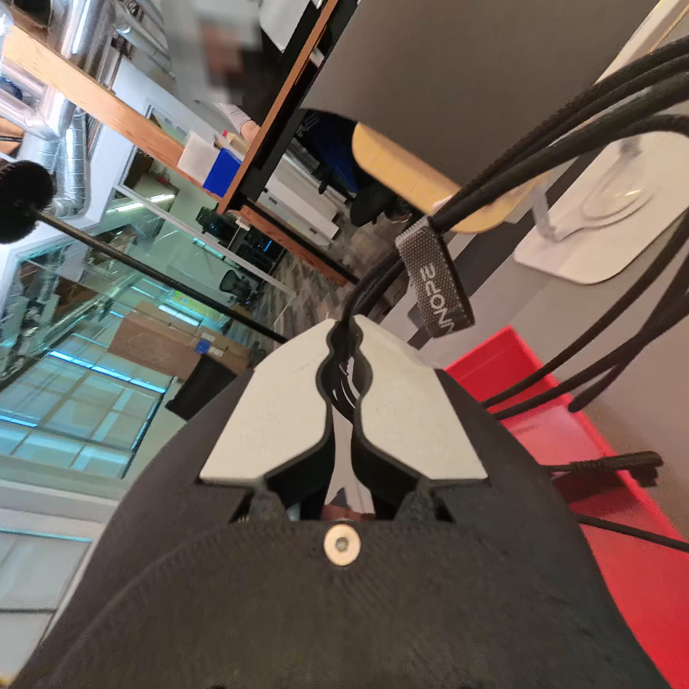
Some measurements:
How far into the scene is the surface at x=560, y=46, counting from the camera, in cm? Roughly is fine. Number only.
29
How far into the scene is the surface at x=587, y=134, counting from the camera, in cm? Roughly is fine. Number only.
7
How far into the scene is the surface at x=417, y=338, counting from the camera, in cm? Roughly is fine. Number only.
60
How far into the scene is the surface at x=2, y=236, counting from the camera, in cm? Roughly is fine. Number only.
130
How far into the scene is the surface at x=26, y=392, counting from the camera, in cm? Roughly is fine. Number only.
449
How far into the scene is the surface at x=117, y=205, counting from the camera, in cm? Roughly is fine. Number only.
382
